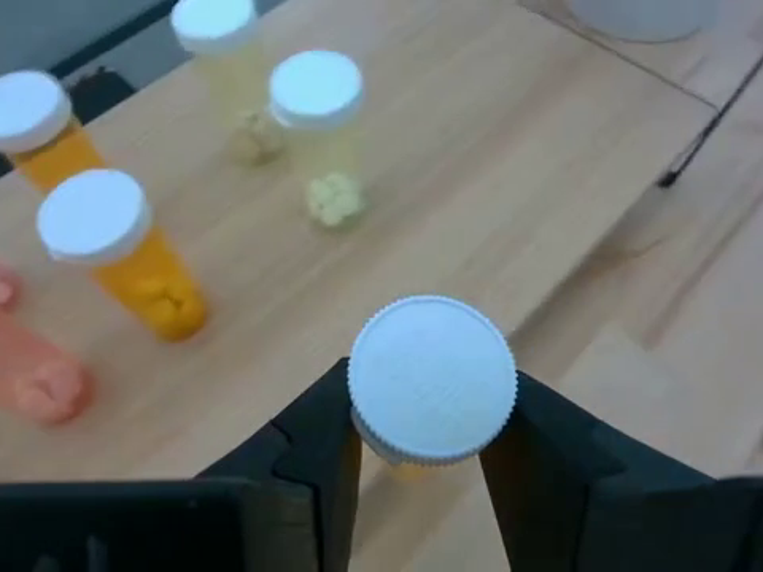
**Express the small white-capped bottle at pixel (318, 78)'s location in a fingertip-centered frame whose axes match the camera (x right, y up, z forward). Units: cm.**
[-2.4, 7.9, 3.6]

